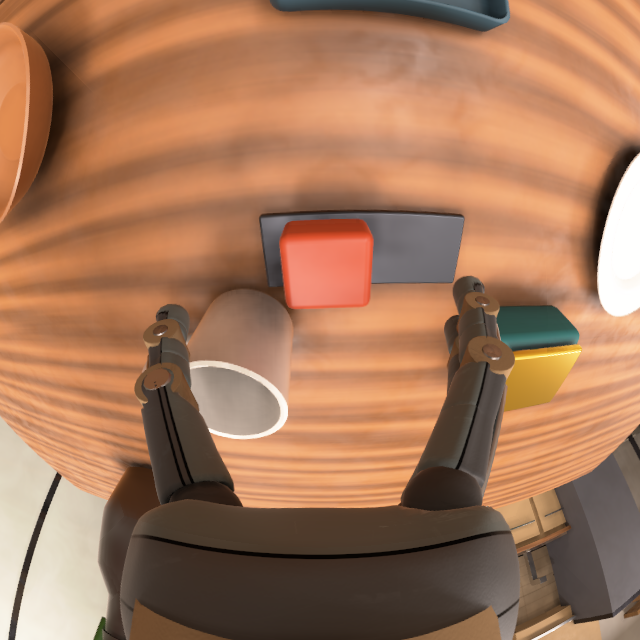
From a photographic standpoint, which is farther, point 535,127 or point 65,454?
point 65,454

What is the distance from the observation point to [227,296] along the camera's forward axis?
7.42 inches

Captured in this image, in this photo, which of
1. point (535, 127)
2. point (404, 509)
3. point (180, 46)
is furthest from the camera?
point (535, 127)

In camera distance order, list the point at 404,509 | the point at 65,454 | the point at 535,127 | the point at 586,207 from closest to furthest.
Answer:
the point at 404,509 → the point at 535,127 → the point at 586,207 → the point at 65,454

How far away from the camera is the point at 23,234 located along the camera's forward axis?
0.159m

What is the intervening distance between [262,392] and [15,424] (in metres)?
0.791

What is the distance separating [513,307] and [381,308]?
112mm

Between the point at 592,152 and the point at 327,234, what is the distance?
8.80 inches

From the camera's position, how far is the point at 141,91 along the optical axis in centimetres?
11.5

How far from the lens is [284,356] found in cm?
17.1

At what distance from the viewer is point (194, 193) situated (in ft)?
0.520

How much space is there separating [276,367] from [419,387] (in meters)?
0.165

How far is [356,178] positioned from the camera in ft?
0.512

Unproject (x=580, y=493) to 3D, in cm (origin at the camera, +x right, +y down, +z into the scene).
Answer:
(223.7, 149.0, 143.5)

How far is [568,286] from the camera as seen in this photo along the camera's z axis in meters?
0.194

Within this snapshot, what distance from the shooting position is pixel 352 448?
1.074 ft

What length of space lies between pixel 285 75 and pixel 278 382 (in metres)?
0.171

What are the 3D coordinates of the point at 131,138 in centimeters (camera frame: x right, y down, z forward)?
(-12.1, -11.6, 13.2)

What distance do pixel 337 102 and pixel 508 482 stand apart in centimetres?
71.3

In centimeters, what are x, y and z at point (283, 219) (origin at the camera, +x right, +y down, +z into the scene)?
(-2.2, -6.0, 16.4)

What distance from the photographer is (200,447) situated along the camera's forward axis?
0.061m

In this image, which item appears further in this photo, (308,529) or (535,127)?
(535,127)

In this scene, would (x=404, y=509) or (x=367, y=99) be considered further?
(x=367, y=99)
